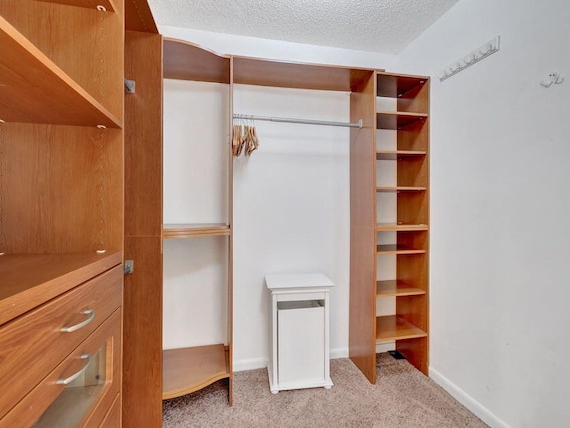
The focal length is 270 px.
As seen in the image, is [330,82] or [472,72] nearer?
[472,72]

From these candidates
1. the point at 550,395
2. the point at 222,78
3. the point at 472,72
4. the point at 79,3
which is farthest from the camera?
the point at 222,78

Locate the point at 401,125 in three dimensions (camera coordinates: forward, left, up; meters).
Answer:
(2.27, -0.99, 0.75)

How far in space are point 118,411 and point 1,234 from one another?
2.42 feet

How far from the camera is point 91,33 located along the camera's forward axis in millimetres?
974

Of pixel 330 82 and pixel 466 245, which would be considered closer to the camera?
pixel 466 245

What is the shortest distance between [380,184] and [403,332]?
118cm

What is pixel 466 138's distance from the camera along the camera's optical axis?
1699 mm

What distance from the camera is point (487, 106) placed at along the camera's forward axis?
155 cm

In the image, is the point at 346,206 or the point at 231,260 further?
the point at 346,206

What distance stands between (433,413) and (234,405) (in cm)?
122

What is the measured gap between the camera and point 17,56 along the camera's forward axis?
60 centimetres

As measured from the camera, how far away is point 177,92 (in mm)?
1970

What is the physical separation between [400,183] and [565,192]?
1178 mm

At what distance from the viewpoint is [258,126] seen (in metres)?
2.10

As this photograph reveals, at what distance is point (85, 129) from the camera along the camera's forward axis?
0.99 meters

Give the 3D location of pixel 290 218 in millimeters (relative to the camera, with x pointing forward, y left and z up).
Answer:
(2185, -44, -32)

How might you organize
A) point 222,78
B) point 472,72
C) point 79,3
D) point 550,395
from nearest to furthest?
point 79,3 → point 550,395 → point 472,72 → point 222,78

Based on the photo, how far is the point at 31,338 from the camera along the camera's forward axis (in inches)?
21.7

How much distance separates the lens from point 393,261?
234 centimetres

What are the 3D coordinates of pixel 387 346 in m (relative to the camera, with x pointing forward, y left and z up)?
(2.37, -0.90, -1.16)

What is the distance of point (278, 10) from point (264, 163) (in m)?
1.02

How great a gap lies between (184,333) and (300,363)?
34.4 inches
